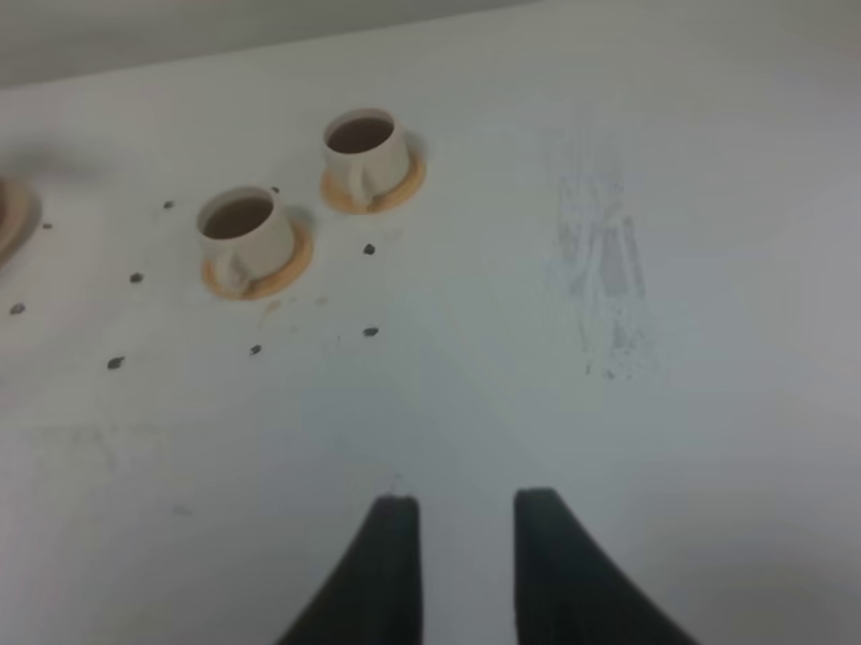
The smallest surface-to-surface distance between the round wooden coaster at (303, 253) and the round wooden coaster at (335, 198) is 0.03 m.
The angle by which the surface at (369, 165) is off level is 88°.
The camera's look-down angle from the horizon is 48°.
